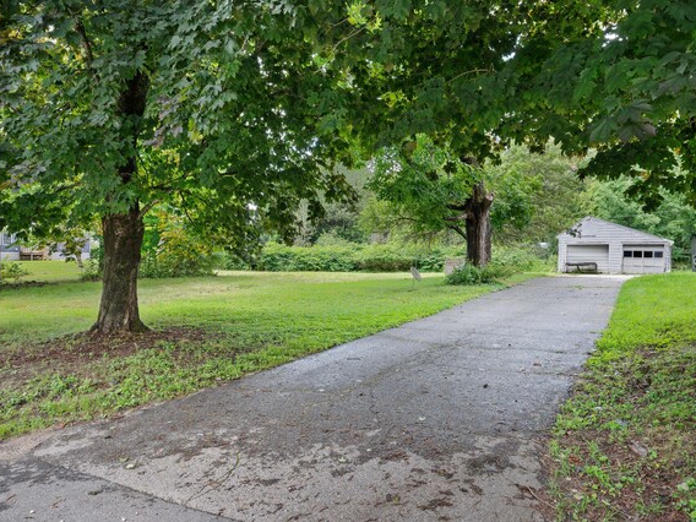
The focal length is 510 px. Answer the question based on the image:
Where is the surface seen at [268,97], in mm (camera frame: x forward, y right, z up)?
(6320, -992, 2050)

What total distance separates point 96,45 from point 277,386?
442cm

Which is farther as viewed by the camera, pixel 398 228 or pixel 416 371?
pixel 398 228

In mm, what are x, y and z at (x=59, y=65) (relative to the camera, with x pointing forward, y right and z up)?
(5551, -3201, 2167)

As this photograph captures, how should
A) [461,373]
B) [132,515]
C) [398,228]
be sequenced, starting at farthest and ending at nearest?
[398,228] > [461,373] > [132,515]

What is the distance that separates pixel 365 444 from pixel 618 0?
344 cm

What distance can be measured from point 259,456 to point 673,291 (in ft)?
44.9

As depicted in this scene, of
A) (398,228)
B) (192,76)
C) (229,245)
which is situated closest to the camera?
(192,76)

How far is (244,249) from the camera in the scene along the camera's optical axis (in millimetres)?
10394

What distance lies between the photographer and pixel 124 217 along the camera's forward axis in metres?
7.78

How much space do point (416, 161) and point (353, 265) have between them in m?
18.8

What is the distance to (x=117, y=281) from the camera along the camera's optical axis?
7.95m

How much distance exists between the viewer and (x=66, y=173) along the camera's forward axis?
557 cm

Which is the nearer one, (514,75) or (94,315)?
(514,75)

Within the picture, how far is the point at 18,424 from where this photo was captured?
463 centimetres

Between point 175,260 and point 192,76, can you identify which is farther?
point 175,260

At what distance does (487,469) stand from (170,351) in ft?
17.0

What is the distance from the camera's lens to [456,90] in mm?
4721

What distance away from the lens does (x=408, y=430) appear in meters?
4.25

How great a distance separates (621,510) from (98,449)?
3750mm

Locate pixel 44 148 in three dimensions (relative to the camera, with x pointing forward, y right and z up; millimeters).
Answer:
(5146, -3120, 1153)

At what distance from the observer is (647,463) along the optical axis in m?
3.54

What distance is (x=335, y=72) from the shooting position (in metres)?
6.19
